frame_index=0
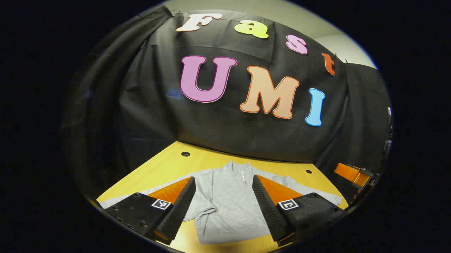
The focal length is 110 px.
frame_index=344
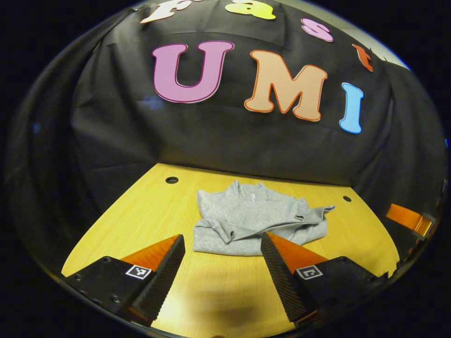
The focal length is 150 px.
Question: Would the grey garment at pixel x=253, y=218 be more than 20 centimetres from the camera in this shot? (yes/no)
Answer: Yes

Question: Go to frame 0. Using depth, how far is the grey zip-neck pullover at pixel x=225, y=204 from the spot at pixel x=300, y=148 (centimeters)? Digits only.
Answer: 58.9

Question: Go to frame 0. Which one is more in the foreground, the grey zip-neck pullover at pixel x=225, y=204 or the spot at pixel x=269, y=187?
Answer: spot at pixel x=269, y=187

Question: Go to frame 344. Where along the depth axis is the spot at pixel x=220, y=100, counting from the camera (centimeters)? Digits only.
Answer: 47.4

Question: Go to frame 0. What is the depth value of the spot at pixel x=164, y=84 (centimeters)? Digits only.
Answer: 55.7

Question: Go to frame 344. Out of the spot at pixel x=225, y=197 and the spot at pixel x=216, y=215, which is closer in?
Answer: spot at pixel x=216, y=215

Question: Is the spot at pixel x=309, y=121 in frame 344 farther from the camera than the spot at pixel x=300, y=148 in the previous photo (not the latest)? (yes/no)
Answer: No

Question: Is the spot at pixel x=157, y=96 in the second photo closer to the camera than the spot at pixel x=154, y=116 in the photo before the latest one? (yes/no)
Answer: Yes

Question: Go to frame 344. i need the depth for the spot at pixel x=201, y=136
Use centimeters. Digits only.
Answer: 56.1

